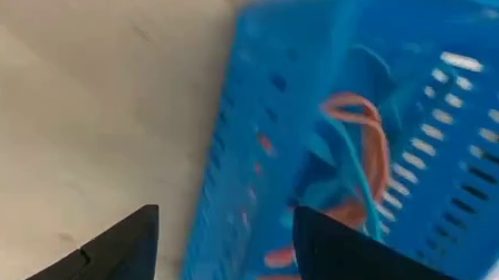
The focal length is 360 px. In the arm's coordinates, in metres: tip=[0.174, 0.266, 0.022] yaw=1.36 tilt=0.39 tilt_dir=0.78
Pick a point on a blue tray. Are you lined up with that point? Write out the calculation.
Blue tray: at (454, 161)
Going straight down, the gripper lands at: (214, 185)
Error right in the image ≈ 0.096 m
Error up in the image ≈ -0.003 m
Image right, in the arm's axes = (cos(yaw), sin(yaw)) = (cos(1.36), sin(1.36)) = (0.209, 0.978)
Image up, in the arm's axes = (-sin(yaw), cos(yaw)) = (-0.978, 0.209)
Move = error right × image right + error up × image up = 0.096 × (0.209, 0.978) + (-0.003) × (-0.978, 0.209) = (0.023, 0.093) m
Target = tip + move = (0.174, 0.266) + (0.023, 0.093) = (0.197, 0.359) m
Length of the move = √(0.023² + 0.093²) = 0.096 m
Lined up (within 0.02 m)? 0.096 ≥ 0.02, so no
